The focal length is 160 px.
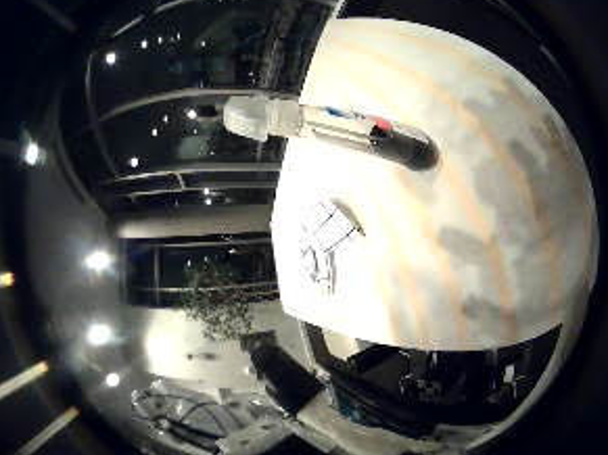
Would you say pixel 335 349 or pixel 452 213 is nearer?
pixel 452 213

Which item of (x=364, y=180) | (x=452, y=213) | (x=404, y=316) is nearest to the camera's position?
(x=452, y=213)

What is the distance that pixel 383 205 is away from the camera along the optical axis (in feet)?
0.844

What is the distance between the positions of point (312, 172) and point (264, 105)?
473 mm

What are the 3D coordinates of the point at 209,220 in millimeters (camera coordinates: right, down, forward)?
(-1798, -121, 2778)

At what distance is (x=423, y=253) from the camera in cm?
18.7

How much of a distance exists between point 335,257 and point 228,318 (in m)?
2.435

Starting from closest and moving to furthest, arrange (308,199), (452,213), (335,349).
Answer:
(452,213) < (308,199) < (335,349)

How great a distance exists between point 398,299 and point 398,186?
0.189m

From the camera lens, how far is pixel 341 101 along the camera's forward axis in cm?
33.5

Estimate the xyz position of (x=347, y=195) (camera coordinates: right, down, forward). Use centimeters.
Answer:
(10.3, -7.6, 36.0)

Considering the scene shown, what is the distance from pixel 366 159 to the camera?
0.932ft

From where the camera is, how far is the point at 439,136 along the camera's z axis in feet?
0.457

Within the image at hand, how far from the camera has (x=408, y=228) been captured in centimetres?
21.0

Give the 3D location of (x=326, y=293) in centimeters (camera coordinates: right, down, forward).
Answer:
(6.6, 19.5, 44.7)

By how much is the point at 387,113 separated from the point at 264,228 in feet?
10.079

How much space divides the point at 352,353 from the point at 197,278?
249.7 centimetres

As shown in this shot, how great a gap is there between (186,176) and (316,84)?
3280 millimetres

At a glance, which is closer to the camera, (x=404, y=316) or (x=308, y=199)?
(x=404, y=316)

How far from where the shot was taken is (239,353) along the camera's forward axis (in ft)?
8.480

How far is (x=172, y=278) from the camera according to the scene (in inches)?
132.13

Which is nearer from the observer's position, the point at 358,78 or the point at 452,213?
the point at 452,213

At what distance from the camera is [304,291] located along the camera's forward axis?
2.428ft
